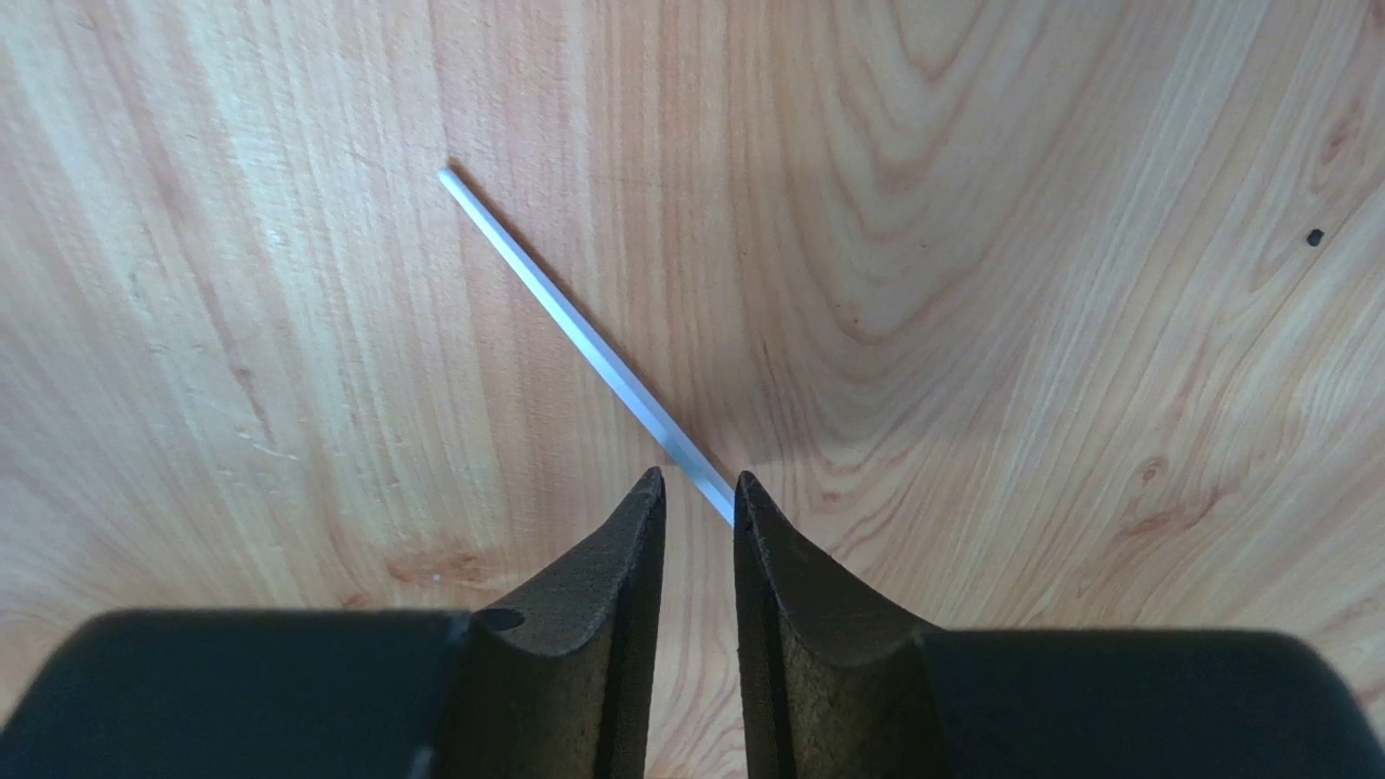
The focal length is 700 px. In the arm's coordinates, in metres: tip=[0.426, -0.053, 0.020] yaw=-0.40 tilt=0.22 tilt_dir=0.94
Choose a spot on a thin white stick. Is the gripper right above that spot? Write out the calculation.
Thin white stick: at (584, 337)
Where the gripper would land: (697, 461)
Offset right in the picture ≈ -0.022 m
Offset up in the picture ≈ 0.033 m
Picture right, in the arm's axes = (cos(yaw), sin(yaw)) = (cos(-0.40), sin(-0.40)) = (0.921, -0.389)
Picture up, in the arm's axes = (-sin(yaw), cos(yaw)) = (0.389, 0.921)
Move = offset right * picture right + offset up * picture up = -0.022 * (0.921, -0.389) + 0.033 * (0.389, 0.921) = (-0.007, 0.039) m
Goal = tip + move = (0.426, -0.053) + (-0.007, 0.039) = (0.419, -0.014) m
Distance to move = sqrt((-0.007)^2 + 0.039^2) = 0.040 m
Lined up (within 0.02 m)? 0.040 >= 0.02, so no
